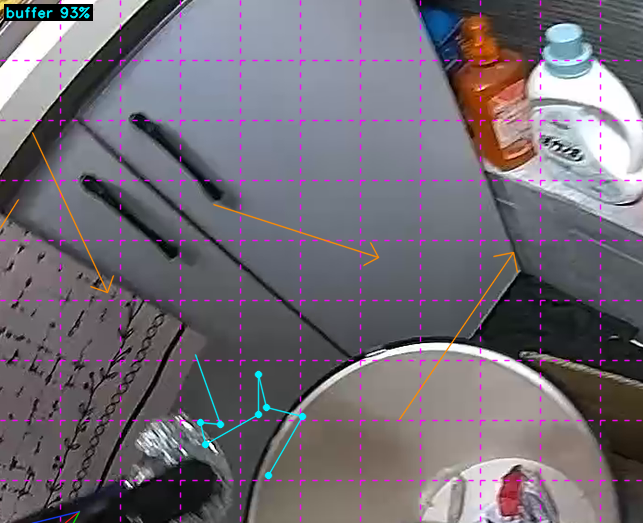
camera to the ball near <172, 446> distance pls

0.208 m

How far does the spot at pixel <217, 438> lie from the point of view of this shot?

0.654 m

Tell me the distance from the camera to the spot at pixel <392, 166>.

0.681 m

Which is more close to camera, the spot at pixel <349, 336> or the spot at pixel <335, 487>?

the spot at pixel <335, 487>

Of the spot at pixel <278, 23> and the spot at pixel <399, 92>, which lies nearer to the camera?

the spot at pixel <278, 23>

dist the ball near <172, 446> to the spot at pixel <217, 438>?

0.471 m

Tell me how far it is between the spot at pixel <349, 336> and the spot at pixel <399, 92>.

0.325 m

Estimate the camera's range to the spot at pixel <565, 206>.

0.752 m

